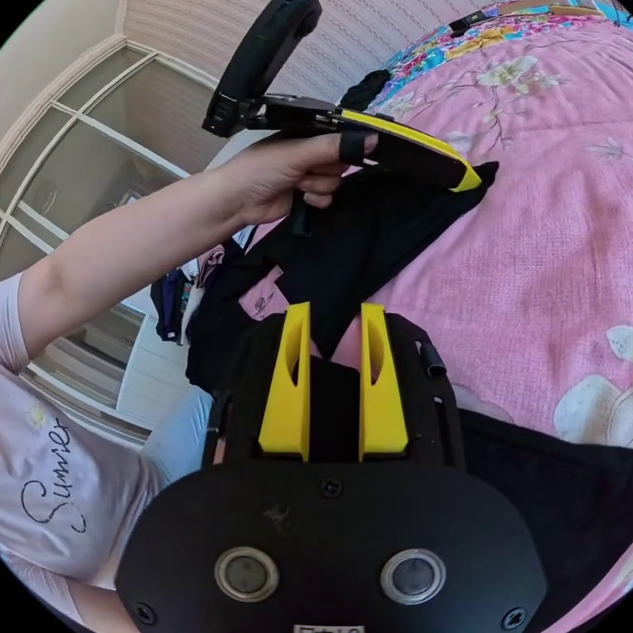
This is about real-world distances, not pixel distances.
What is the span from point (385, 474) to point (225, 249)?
35.99 inches

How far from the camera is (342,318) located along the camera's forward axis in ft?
0.612

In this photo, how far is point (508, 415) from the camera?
0.076 meters

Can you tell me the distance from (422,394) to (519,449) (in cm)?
5.9

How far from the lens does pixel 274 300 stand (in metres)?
0.382

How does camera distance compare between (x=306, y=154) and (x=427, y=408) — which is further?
(x=306, y=154)

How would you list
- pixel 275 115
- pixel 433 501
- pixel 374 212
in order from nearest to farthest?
1. pixel 433 501
2. pixel 275 115
3. pixel 374 212

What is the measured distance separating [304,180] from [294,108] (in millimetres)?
58

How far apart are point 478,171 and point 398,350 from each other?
0.551ft

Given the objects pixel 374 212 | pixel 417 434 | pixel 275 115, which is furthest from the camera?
pixel 374 212

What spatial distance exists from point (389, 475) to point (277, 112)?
20.3 centimetres

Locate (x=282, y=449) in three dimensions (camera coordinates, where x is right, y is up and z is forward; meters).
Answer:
(-0.010, -0.038, 0.060)

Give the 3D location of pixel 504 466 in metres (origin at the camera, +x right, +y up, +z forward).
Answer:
(0.079, -0.066, 0.067)

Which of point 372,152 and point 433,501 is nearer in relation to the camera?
point 433,501

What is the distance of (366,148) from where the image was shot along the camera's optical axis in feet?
0.440

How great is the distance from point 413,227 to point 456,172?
2.16 inches

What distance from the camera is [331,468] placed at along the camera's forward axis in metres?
0.049

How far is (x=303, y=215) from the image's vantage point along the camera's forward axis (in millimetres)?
207

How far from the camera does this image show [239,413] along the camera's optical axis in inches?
2.70

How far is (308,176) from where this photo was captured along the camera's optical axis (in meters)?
0.167

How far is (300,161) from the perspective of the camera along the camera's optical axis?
0.149 m

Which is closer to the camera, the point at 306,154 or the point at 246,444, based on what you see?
the point at 246,444

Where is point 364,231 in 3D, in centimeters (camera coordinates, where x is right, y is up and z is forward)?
(4.3, 7.7, 19.9)
